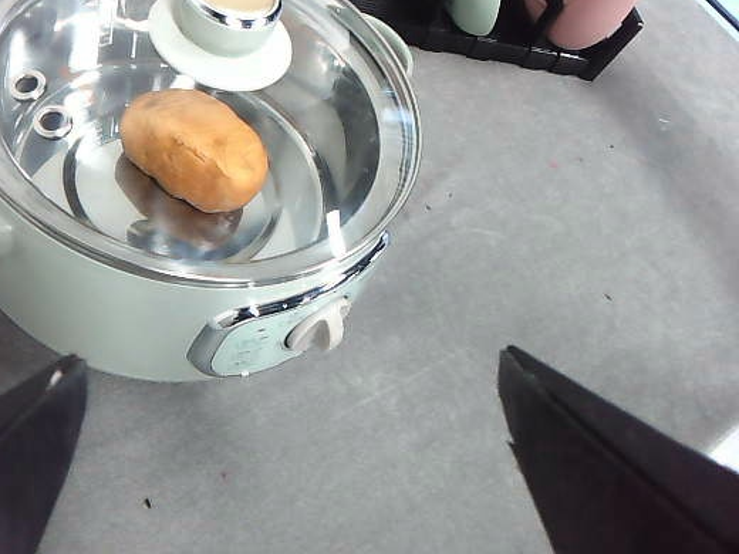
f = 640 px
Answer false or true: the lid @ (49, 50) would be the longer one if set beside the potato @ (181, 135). true
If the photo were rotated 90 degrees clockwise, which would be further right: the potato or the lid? the lid
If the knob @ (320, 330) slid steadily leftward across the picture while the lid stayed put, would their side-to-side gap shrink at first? yes
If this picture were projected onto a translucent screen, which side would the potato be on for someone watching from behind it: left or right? right
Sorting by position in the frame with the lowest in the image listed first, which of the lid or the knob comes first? the knob
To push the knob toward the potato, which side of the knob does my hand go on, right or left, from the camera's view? right
